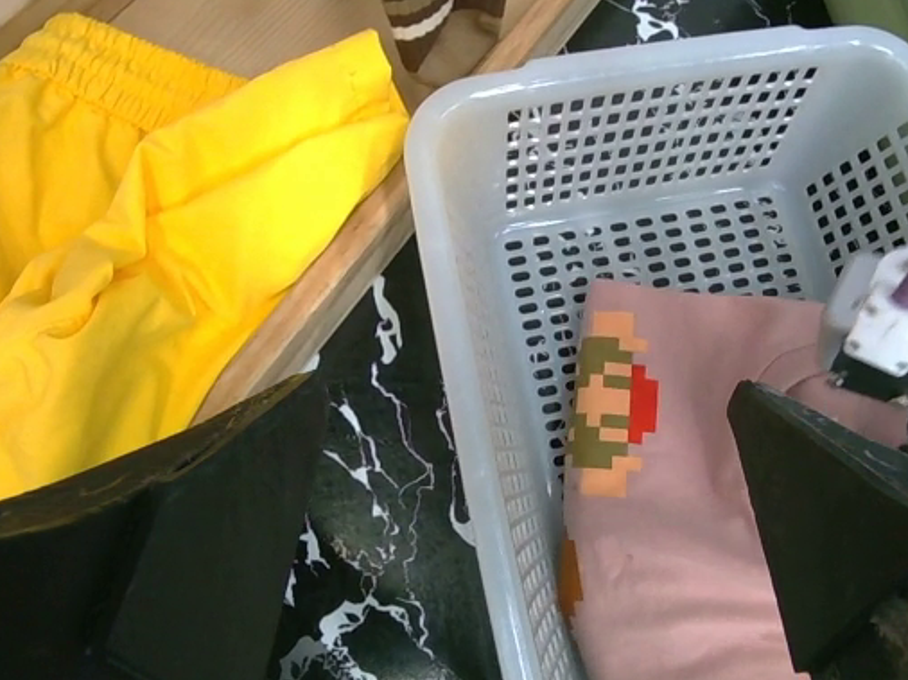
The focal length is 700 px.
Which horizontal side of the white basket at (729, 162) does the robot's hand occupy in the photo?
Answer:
left
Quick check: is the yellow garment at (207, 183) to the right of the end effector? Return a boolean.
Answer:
false
